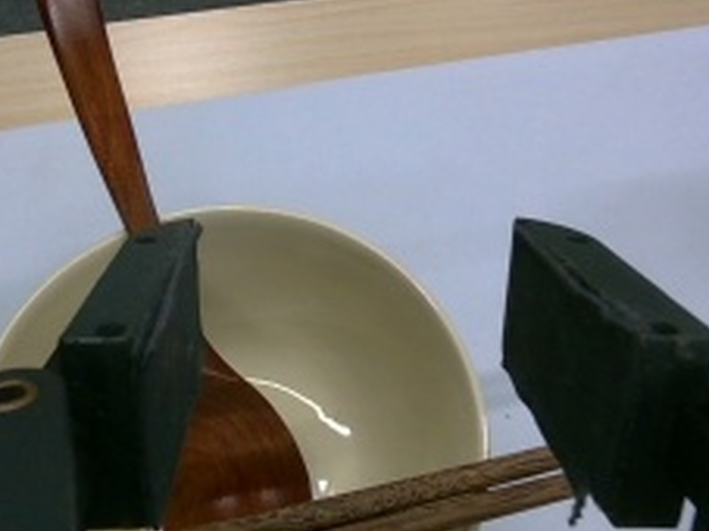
Along the camera's viewing axis, the wooden spoon located at (107, 142) is 17.8 centimetres out.
The distance from the camera to the spot at pixel (426, 441) exceeds that to the spot at pixel (570, 354) by 9.9 centimetres.
The small bowl located at (373, 317) is farther from the camera than the spot at pixel (420, 482) by 5.0 centimetres.
